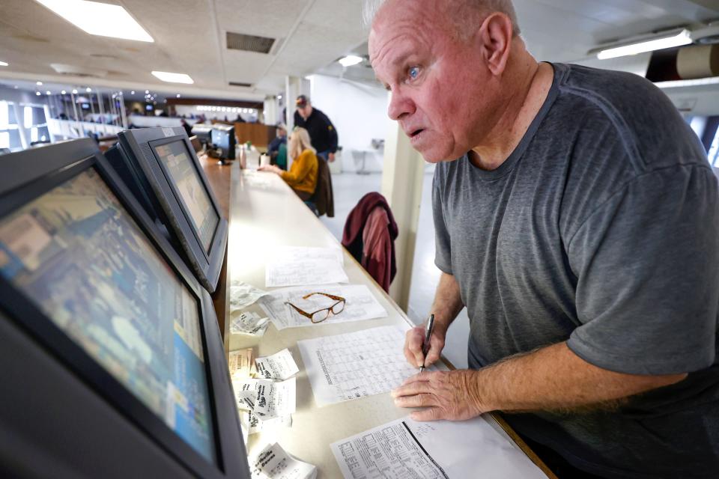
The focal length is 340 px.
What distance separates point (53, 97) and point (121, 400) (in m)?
25.4

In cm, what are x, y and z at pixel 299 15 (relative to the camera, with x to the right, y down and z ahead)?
(-64, -242, 369)

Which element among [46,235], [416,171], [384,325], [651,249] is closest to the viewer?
[46,235]

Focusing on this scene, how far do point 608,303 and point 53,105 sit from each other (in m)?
26.3

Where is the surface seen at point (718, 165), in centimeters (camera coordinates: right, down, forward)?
(537, -110, 512)

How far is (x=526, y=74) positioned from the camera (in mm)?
769

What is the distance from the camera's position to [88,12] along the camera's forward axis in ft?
13.1

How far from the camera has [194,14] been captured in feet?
12.8

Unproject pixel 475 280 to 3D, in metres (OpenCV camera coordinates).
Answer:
(0.33, 0.12, 0.97)

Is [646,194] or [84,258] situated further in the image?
[646,194]

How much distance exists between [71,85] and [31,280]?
1787 centimetres

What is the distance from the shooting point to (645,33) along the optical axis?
14.6 ft

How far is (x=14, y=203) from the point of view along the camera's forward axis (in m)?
0.26

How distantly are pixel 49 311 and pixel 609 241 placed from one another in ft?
2.46

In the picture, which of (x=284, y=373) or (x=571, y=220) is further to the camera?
(x=284, y=373)

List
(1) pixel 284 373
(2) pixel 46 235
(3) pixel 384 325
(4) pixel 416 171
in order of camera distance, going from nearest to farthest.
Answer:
(2) pixel 46 235 → (1) pixel 284 373 → (3) pixel 384 325 → (4) pixel 416 171

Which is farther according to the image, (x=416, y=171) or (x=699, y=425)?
(x=416, y=171)

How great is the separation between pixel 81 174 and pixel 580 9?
195 inches

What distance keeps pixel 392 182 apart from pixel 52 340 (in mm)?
2896

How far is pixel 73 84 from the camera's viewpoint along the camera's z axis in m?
12.8

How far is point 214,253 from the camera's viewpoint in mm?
969

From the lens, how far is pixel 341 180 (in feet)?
31.7

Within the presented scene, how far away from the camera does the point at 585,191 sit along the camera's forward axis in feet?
2.13
